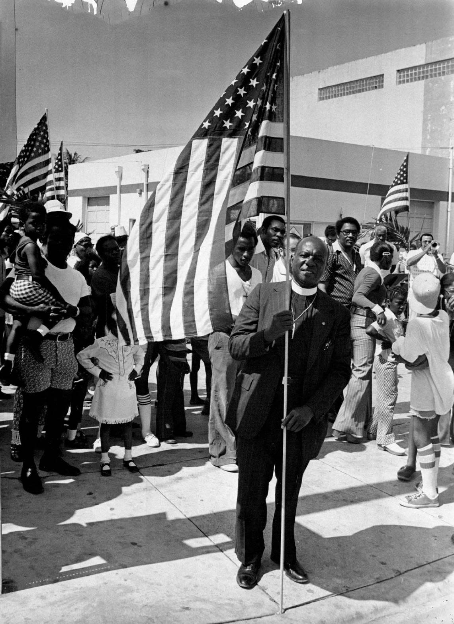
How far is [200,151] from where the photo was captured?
3.59m

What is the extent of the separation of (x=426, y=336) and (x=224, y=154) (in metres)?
2.09

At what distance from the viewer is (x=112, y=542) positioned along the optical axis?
363 centimetres

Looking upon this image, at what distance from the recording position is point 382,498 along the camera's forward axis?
4.55m

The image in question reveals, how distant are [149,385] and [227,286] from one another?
14.7 feet

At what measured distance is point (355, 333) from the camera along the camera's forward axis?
19.7 ft

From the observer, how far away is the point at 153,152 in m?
23.3

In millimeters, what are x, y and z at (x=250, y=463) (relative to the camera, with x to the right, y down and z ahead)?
(134, 856, 3307)

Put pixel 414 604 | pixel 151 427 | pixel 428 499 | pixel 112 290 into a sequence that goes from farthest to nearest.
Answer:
1. pixel 151 427
2. pixel 112 290
3. pixel 428 499
4. pixel 414 604

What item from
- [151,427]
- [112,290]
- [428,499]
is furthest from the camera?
[151,427]

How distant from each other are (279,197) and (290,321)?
0.87m

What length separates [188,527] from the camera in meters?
3.91

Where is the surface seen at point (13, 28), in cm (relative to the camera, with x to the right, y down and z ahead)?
(-118, -157, 323)

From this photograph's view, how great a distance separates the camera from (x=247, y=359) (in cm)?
327

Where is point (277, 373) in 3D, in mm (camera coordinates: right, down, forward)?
(281, 344, 3250)

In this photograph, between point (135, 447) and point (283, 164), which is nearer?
point (283, 164)

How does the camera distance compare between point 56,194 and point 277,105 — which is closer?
point 277,105

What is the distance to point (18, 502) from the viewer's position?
4.15m

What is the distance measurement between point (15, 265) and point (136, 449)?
2.09 m

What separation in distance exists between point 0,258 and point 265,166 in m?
2.45

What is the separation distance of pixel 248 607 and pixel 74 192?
2664cm

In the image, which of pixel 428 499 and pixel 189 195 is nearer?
pixel 189 195

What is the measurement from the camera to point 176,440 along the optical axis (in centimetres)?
577
